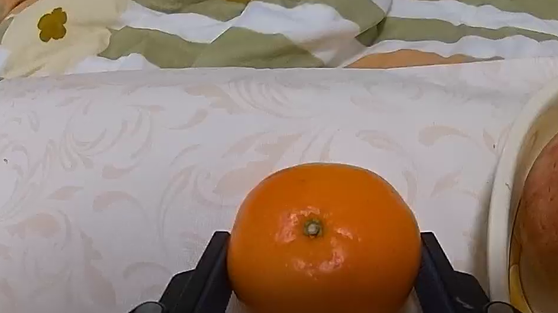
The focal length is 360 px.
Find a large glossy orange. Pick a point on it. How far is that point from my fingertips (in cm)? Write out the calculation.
Where the fingertips would meet: at (324, 250), depth ≈ 12.9 cm
Large glossy orange: at (325, 240), depth ≈ 9.0 cm
Ahead = object depth - fingertip depth = 9.0 - 12.9 = -3.9 cm
Right of the fingertips ≈ 0.0 cm
Down from the fingertips ≈ -1.4 cm
Distance = √(ahead² + right² + down²) = √((-3.9)² + 0.0² + (-1.4)²) = 4.1 cm
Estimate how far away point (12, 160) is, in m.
0.153
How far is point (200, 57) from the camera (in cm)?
38.8
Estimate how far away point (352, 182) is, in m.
0.103
